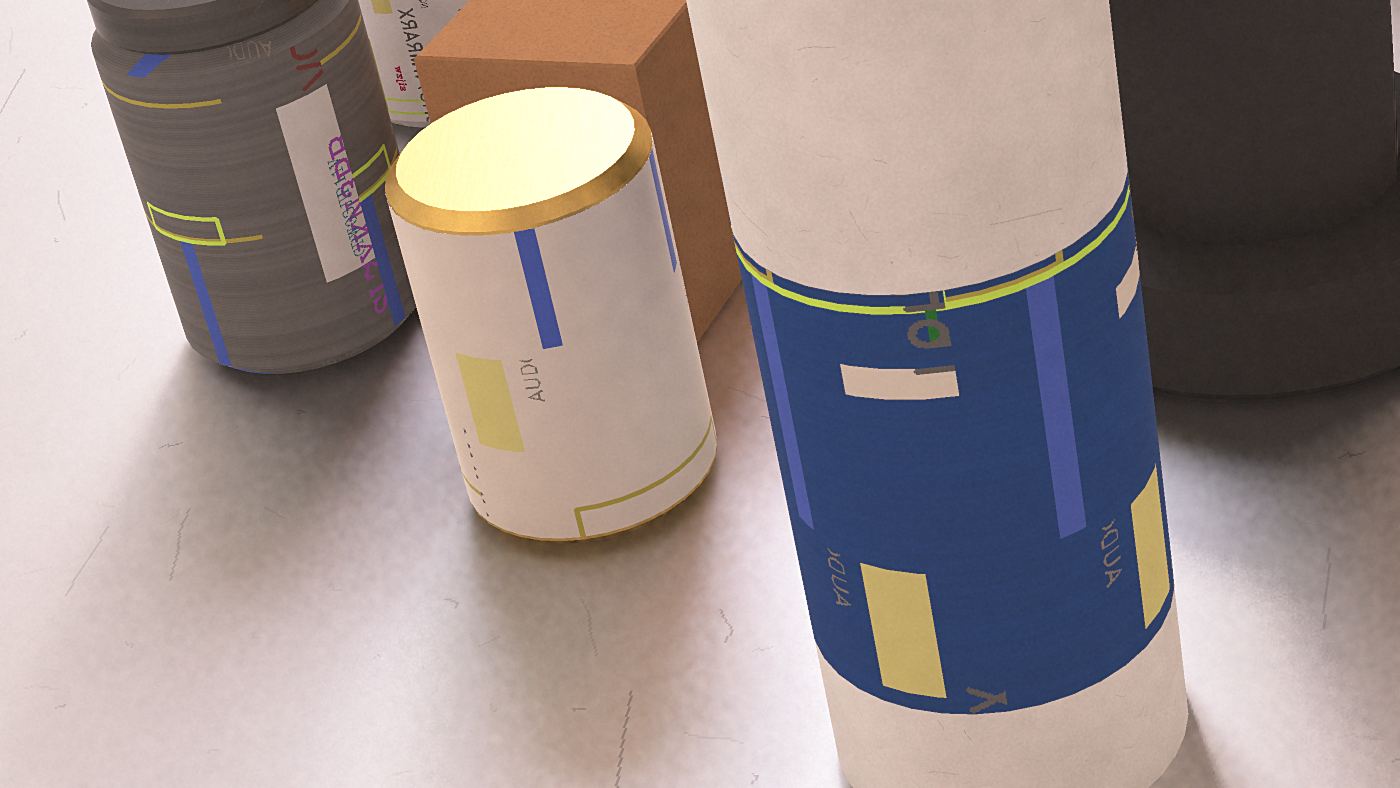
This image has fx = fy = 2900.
Please report how much more distance separates the camera from the can at 555,312 than from the surface at 910,511.
a) 7 centimeters
b) 14 centimeters
Answer: b
Please report how much more distance separates the camera from the surface at 343,437 than from the surface at 1336,779.
a) 9 centimeters
b) 20 centimeters
c) 43 centimeters
Answer: b
Please report how much more distance separates the camera from the surface at 457,0 than from the surface at 599,464.
a) 21 centimeters
b) 31 centimeters
c) 45 centimeters
d) 65 centimeters
Answer: a
What's the length of the vector from the surface at 222,114 to the surface at 599,464?
a) 9 centimeters
b) 5 centimeters
c) 17 centimeters
Answer: c
Guess how far the surface at 222,114 is from the lens.
a) 134 centimeters
b) 323 centimeters
c) 86 centimeters
d) 208 centimeters
Answer: c
Calculate the distance from the can at 555,312 to the surface at 238,466.
a) 16 centimeters
b) 44 centimeters
c) 26 centimeters
d) 73 centimeters
Answer: a
how far away is the surface at 238,466 from the camera in this shot
a) 88 centimeters
b) 10 centimeters
c) 43 centimeters
d) 21 centimeters
Answer: a
What's the straight distance from the surface at 343,437 over to the surface at 1336,779?
a) 34 centimeters
b) 23 centimeters
Answer: a
